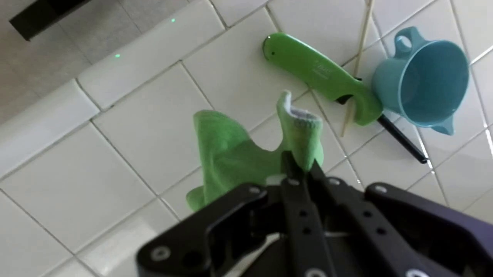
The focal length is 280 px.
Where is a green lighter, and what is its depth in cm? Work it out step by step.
Location: (316, 69)
Edge pixels: (314, 89), (333, 62)
Size in the image = √((333 − 314)² + (89 − 62)²) = 33 px
Physical size ≈ 3.7 cm
Depth = focal length × physical size / size in the image = 280 × 3.7 / 33 = 31.4 cm
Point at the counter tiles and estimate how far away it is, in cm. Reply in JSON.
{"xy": [127, 165], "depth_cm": 31.0}
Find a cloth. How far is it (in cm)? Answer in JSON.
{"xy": [230, 149], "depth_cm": 18.6}
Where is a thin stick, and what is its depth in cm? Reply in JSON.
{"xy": [362, 46], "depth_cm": 34.9}
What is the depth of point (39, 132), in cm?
28.1
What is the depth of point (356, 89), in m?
0.34
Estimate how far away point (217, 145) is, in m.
0.18
